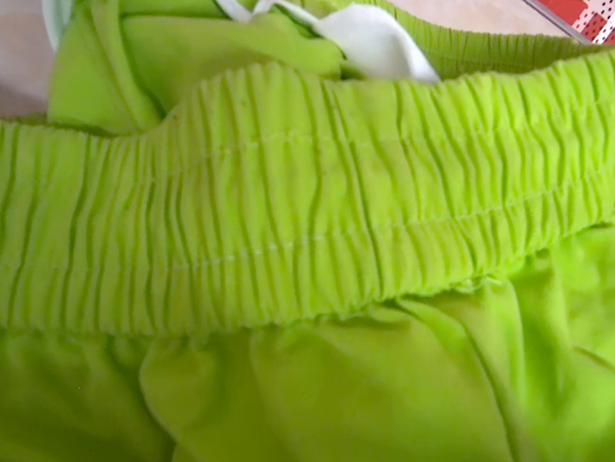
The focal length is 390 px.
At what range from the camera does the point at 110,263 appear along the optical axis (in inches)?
3.78

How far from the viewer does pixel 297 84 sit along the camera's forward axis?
8.8cm

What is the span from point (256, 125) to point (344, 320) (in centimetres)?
4.3

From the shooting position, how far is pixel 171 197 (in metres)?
0.092

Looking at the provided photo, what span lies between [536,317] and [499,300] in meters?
0.011

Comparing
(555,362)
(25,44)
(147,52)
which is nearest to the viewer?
(555,362)

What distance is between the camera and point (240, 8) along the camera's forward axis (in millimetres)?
123

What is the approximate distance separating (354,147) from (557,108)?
0.053m

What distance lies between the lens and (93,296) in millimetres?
95

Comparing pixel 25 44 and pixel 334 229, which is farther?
pixel 25 44

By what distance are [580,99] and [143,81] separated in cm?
11.5

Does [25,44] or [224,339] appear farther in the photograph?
[25,44]

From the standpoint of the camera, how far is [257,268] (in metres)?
0.084

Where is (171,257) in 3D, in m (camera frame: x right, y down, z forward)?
(-0.029, 0.006, 0.091)

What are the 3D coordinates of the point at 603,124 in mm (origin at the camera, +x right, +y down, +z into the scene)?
(76, -26, 92)

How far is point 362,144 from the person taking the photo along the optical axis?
0.086 meters

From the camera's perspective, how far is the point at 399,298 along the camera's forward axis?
0.083 metres
